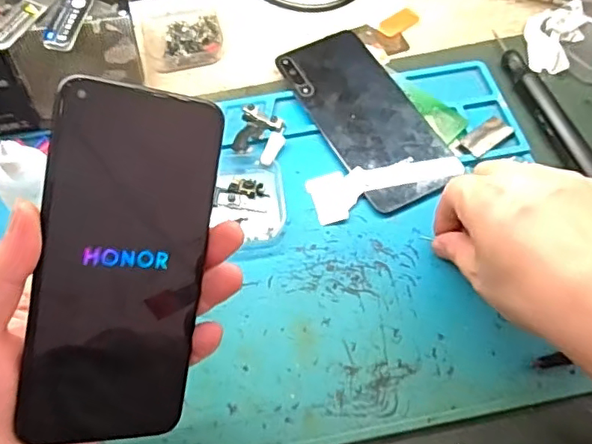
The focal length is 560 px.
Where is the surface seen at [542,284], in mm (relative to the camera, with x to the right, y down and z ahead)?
(110, 28, 267)

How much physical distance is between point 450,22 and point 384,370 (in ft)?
1.007

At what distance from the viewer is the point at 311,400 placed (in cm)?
32.5

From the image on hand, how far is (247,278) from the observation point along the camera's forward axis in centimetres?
35.9

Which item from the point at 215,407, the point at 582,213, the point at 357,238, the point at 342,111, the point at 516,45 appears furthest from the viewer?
the point at 516,45

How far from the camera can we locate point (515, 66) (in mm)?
440

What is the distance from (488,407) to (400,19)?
1.039ft

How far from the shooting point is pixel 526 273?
0.272 m

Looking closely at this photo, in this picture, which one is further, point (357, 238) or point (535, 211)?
point (357, 238)

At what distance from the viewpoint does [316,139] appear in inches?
16.09

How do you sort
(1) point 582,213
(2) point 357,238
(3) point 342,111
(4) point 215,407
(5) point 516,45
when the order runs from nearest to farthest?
(1) point 582,213
(4) point 215,407
(2) point 357,238
(3) point 342,111
(5) point 516,45

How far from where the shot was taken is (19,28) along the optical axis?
332 mm

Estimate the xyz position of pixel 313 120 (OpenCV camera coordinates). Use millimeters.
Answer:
(12, -75, 417)

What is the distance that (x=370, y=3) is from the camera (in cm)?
48.6

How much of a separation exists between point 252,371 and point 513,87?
287mm

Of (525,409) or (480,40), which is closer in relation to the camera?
(525,409)

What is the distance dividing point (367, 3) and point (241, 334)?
307 mm

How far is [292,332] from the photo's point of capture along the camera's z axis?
0.345 m

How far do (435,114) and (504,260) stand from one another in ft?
0.574

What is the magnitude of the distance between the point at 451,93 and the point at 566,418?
23.3cm

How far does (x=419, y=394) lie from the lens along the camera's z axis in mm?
331

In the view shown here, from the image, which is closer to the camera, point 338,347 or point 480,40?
point 338,347

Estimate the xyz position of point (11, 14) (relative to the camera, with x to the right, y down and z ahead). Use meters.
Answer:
(-0.178, -0.130, 0.334)
